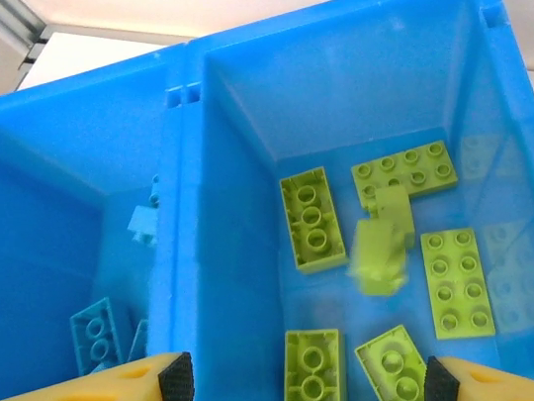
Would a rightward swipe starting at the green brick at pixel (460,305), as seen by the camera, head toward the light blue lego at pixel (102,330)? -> no
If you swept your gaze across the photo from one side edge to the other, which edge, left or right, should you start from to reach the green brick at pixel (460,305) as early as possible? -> right
